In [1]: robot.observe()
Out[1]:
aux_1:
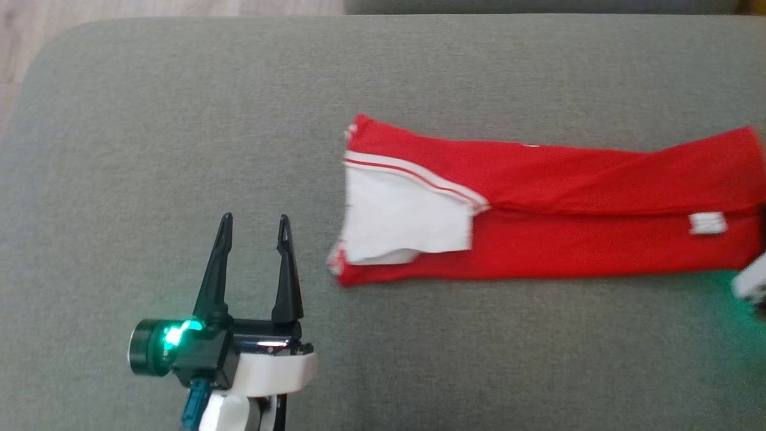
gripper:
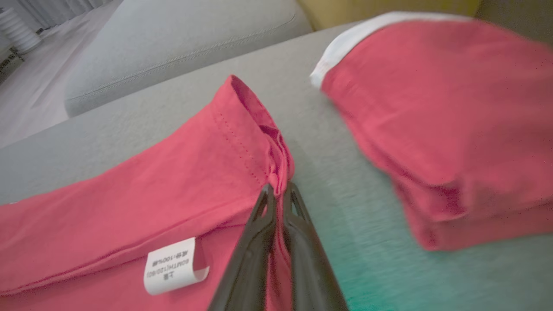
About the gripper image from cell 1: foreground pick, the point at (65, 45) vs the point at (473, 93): the point at (473, 93)
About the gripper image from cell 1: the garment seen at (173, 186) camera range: 0.14 m
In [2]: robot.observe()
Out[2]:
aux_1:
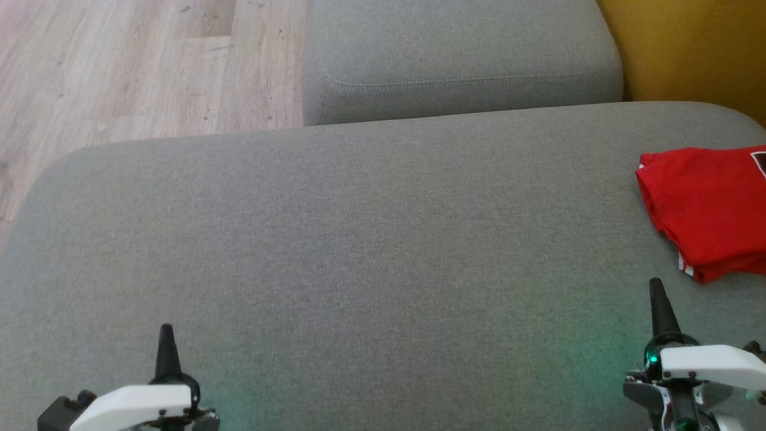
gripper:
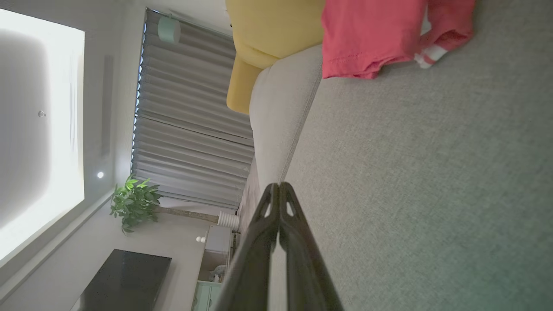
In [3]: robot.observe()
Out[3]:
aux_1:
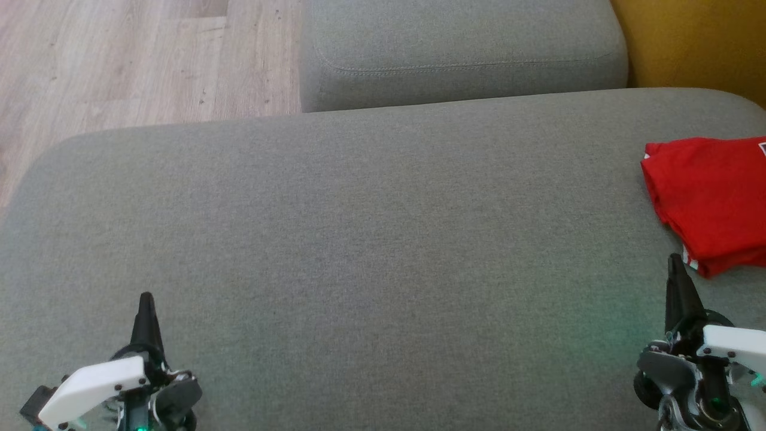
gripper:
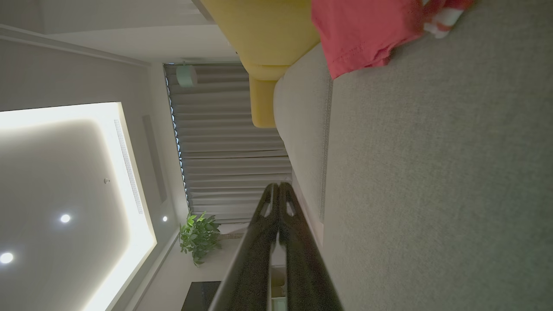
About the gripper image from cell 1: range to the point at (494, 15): 0.37 m
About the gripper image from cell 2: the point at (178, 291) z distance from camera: 2.49 m
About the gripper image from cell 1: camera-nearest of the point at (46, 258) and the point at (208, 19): the point at (46, 258)
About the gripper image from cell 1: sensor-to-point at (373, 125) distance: 0.14 m
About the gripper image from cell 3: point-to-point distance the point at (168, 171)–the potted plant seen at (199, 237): 1.37 m
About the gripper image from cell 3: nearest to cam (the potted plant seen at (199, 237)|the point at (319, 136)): the point at (319, 136)
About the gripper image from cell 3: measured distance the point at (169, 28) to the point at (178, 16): 0.12 m
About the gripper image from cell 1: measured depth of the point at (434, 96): 0.11 m
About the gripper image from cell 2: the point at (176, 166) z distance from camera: 3.86 m
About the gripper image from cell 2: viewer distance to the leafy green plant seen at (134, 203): 3.07 m
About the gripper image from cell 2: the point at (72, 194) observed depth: 2.67 m
